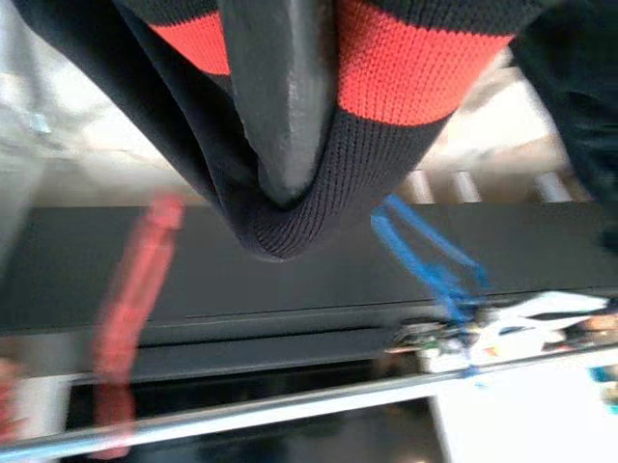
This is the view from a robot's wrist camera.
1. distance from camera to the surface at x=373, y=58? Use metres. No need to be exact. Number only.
0.05
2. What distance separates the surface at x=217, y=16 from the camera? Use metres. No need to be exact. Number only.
0.06
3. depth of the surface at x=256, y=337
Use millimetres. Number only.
954
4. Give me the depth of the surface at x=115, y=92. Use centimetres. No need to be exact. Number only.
11
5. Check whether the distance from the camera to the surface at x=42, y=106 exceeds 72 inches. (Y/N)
N
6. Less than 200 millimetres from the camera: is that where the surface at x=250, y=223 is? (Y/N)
Y
